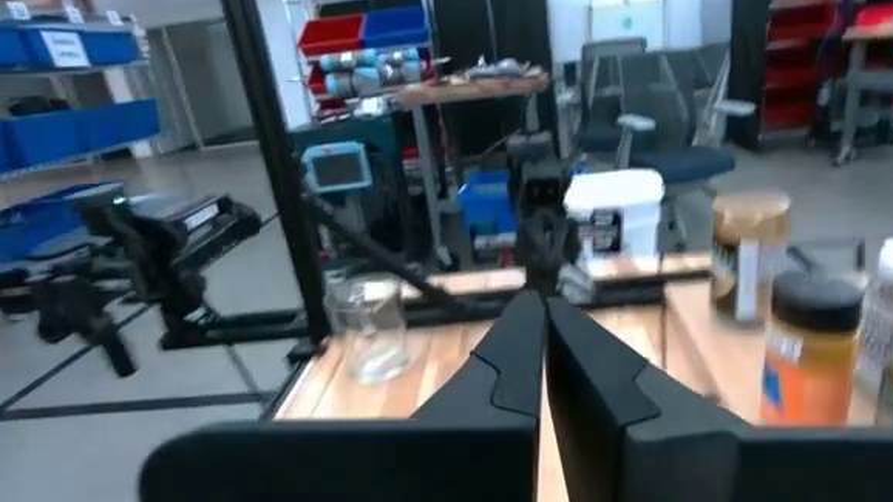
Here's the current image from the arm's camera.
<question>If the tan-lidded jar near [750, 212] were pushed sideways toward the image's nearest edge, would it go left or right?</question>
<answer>right</answer>
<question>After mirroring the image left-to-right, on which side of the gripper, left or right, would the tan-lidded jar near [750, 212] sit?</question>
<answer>left</answer>
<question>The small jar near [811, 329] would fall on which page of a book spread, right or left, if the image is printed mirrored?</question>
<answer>left</answer>
